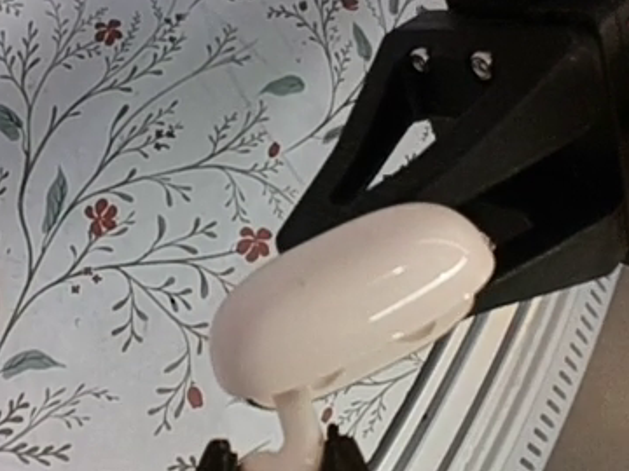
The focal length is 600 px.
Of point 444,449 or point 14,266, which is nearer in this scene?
point 14,266

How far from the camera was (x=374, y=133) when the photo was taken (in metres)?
0.14

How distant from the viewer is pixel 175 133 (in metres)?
0.27

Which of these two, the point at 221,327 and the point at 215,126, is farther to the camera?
the point at 215,126

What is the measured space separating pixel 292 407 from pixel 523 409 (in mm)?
311

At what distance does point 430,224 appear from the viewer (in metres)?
0.10

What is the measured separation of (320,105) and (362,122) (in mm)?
170

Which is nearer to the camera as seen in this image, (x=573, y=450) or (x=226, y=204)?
(x=226, y=204)

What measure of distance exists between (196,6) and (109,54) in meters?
0.05

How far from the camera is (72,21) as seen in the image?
248 millimetres

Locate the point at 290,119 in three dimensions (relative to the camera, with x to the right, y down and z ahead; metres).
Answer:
(-0.012, -0.059, 0.300)

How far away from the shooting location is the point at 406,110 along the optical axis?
15.3 cm

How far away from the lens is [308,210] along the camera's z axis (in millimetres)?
129

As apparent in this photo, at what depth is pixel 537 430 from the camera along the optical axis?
14.43 inches

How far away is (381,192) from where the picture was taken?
12.1 centimetres

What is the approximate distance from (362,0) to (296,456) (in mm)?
300

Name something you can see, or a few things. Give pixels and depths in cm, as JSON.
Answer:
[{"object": "floral table", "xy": [74, 98], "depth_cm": 24.7}]

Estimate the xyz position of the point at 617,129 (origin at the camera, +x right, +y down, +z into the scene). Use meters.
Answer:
(0.072, -0.023, 0.127)
